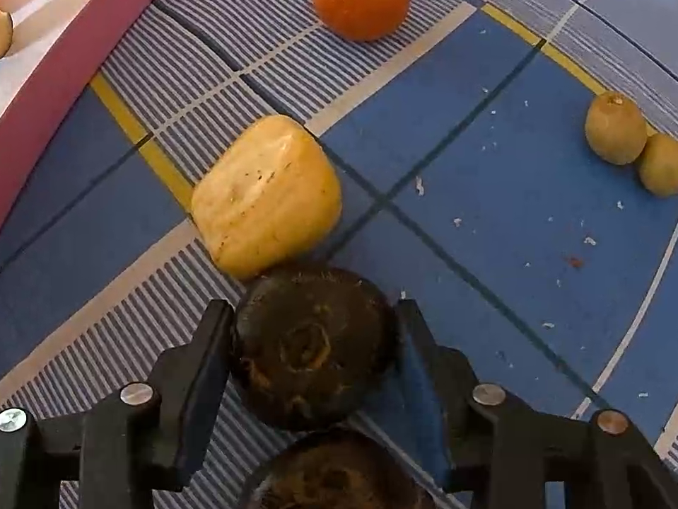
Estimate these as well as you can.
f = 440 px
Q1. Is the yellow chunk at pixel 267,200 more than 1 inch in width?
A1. yes

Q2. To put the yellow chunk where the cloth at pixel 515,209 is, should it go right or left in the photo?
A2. right

